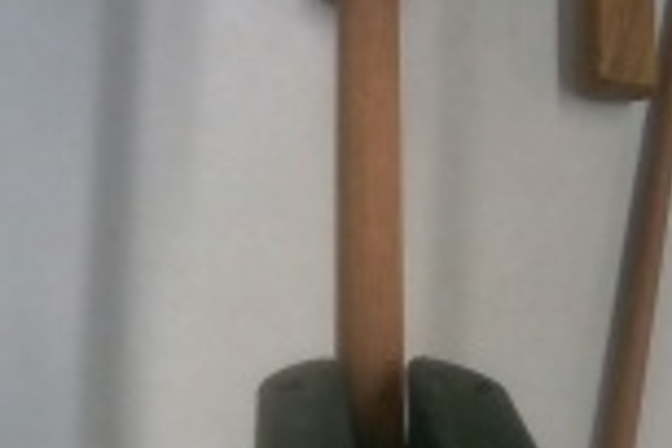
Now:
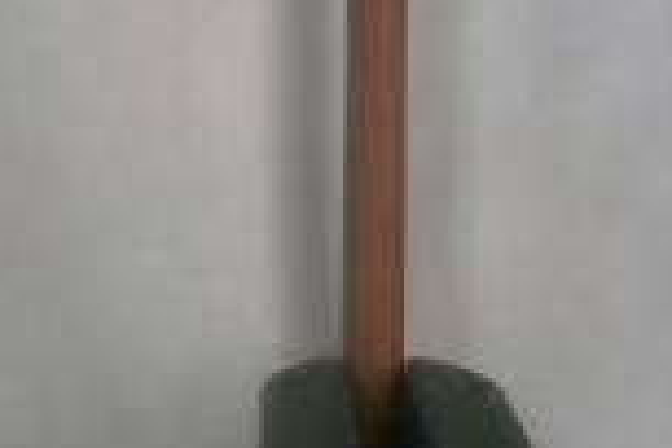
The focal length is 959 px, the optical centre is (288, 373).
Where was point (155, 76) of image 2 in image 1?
out of view
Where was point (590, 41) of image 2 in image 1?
out of view
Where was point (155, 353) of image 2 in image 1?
out of view
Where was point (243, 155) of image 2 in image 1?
out of view
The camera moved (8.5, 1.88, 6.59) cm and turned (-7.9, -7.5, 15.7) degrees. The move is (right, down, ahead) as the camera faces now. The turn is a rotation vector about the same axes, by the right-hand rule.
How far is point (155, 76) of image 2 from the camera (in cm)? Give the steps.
Same point in image 1: out of view, so can't triangulate
Depth by eye ≈ 11.9 cm
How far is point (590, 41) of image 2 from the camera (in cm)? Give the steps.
Same point in image 1: out of view, so can't triangulate
Depth by eye ≈ 12.4 cm
